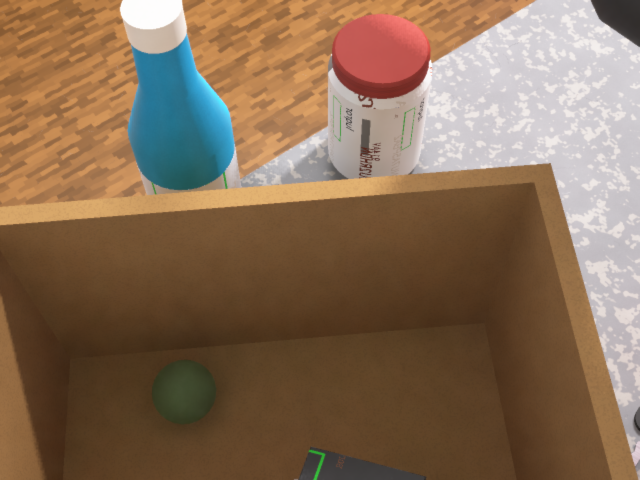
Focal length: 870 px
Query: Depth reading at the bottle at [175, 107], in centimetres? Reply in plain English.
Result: Its depth is about 46.7 cm.
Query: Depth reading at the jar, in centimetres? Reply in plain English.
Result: Its depth is about 56.1 cm.
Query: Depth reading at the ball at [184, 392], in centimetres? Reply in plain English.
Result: Its depth is about 52.5 cm.
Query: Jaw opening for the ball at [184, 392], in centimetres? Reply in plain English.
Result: 3.8 cm, roughly.
